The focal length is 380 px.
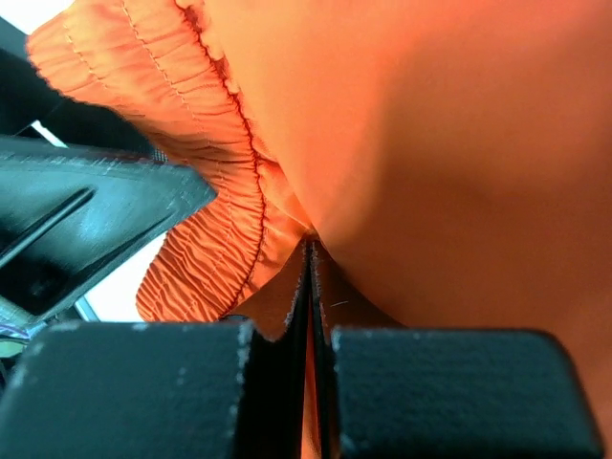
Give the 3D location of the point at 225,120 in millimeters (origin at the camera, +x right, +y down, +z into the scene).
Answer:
(-28, -37, 128)

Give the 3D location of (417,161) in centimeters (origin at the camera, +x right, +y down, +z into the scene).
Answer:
(3.8, -2.3, 12.7)

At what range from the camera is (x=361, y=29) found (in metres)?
0.11

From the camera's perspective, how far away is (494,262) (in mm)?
131

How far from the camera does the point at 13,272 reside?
136mm

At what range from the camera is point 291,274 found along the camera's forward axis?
0.383 ft

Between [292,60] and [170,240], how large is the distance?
9.4 cm

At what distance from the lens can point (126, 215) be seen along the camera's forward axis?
0.14 meters

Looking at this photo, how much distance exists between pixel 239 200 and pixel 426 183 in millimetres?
72

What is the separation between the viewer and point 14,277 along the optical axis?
0.14m

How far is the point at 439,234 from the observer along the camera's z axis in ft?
0.44

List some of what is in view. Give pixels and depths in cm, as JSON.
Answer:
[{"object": "orange fabric", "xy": [430, 143], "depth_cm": 12.4}]

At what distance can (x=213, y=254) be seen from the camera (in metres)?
0.16

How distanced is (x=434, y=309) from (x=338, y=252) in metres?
0.04
